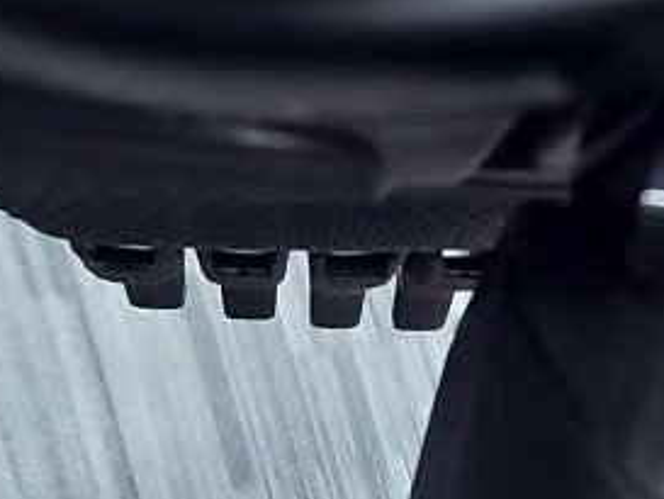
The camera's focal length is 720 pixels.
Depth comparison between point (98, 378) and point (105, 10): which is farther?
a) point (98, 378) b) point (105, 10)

a

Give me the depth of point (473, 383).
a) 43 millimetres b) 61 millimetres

b

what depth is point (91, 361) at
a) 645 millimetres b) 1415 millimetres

a

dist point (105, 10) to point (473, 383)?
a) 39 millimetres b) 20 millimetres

a

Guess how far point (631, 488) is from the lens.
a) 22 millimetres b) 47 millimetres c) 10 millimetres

b

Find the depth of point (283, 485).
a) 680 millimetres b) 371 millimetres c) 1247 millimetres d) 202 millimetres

a

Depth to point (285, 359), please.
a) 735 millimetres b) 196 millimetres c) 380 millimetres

a

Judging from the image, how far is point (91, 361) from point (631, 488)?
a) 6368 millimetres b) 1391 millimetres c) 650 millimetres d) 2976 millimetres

c

